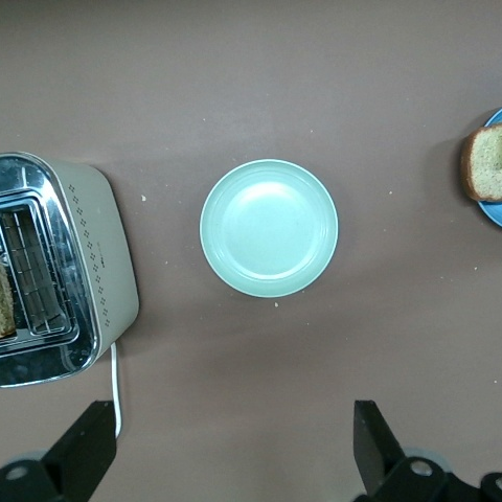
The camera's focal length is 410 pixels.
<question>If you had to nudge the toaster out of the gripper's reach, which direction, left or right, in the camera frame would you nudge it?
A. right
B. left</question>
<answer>B. left</answer>
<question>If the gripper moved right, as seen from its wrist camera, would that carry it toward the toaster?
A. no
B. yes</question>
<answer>A. no</answer>
